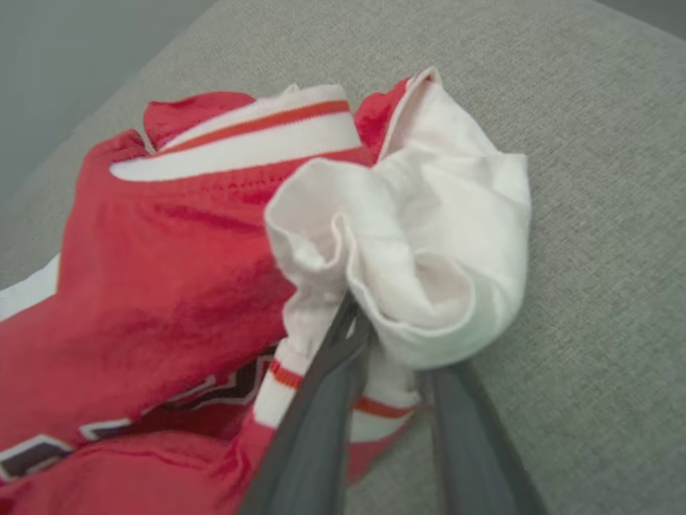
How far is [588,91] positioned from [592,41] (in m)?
0.032

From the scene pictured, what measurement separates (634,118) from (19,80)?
2.043ft

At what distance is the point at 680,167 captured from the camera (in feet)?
0.454

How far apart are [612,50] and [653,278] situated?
0.375ft

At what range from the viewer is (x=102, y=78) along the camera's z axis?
19.51 inches

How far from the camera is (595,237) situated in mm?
141

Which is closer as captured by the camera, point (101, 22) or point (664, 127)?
point (664, 127)

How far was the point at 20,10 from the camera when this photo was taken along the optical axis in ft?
1.349

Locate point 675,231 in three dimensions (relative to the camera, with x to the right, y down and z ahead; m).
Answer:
(0.131, -0.010, 0.131)

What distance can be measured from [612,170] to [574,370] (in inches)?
3.44

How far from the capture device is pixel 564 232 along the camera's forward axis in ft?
0.476

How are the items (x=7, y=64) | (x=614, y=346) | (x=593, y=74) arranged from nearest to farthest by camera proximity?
(x=614, y=346) → (x=593, y=74) → (x=7, y=64)

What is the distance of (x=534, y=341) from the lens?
134 mm

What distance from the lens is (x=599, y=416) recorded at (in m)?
0.122

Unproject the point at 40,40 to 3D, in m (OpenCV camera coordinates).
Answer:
(-0.349, -0.251, 0.440)

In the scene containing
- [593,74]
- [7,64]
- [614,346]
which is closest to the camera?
[614,346]

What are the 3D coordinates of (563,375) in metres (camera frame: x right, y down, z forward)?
(0.081, 0.044, 0.128)

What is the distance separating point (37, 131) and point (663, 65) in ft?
2.161

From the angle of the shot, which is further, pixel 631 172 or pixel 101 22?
pixel 101 22

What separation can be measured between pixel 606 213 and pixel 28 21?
0.590 meters

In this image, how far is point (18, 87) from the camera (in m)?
0.465

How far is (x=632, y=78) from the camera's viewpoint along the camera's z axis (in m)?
0.157
